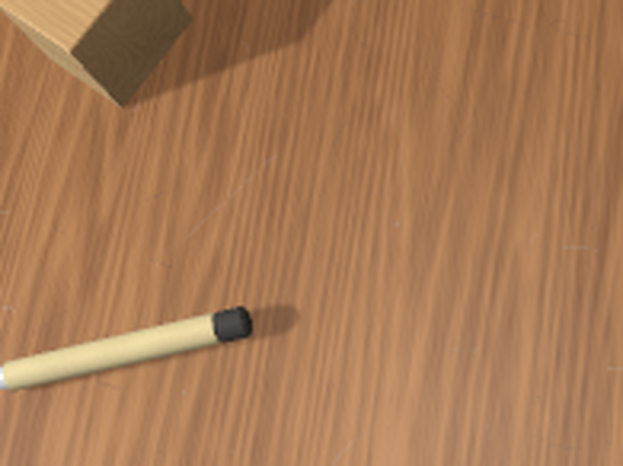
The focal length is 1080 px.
From the lens, the block at <94, 4> is about 29.1 cm away.
The point at <426, 180> has a depth from the camera of 28.5 cm.
The vector from the block at <94, 4> to the pen at <116, 352> has a length of 9.3 cm.
The depth at the point at <43, 272> is 30.7 cm.
Between the point at <567, 314> and the point at <266, 33>, the greater distance from the camera belongs to the point at <266, 33>.
The distance between the lens and the pen at <116, 352> is 28.3 cm.
